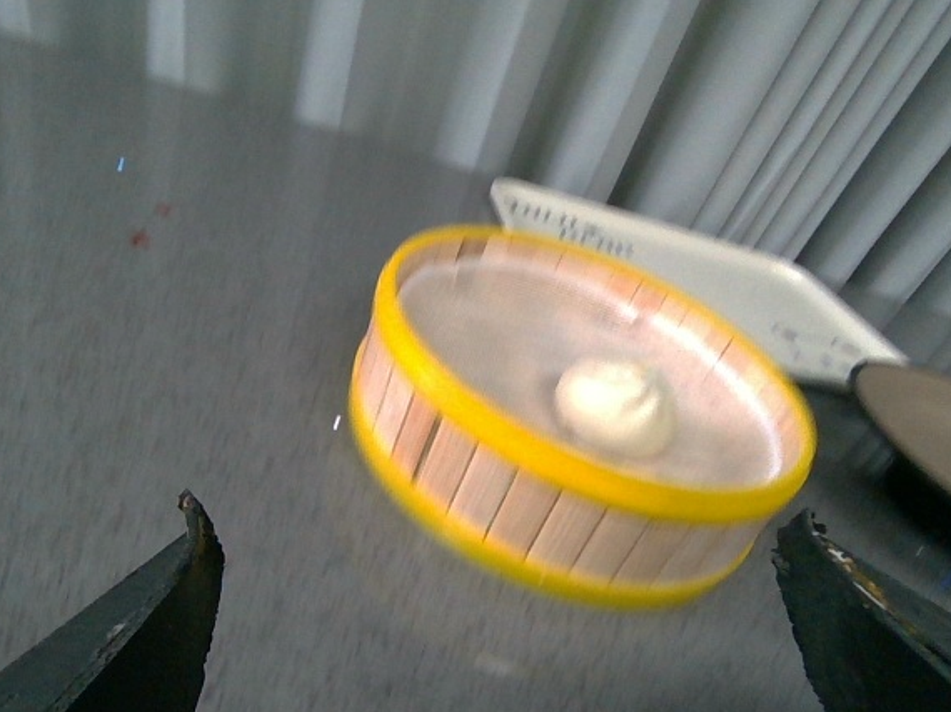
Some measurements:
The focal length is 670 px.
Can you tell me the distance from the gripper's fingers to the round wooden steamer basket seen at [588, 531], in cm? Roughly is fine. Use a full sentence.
From the end effector fingertips to the round wooden steamer basket seen at [588, 531] it is 16 centimetres.
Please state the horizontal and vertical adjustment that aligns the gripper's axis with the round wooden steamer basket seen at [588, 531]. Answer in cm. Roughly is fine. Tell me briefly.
Shift 5 centimetres right and 9 centimetres down.
